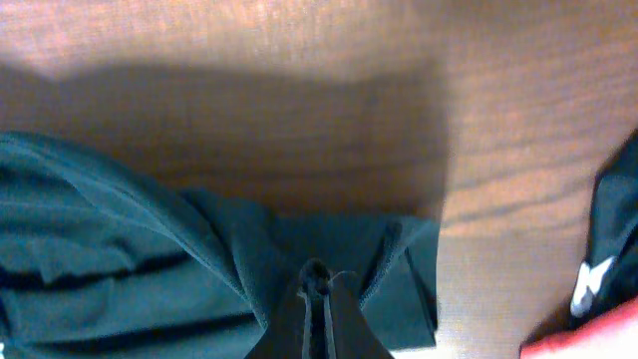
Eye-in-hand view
In this picture, how far from the camera is point column 165, row 76 (m)? Number only. 0.249
Work out how far point column 317, row 230 is from point column 15, row 233. Give it in m. Number only. 0.267
please estimate depth for point column 232, row 332
Give it in m. Number only. 0.266
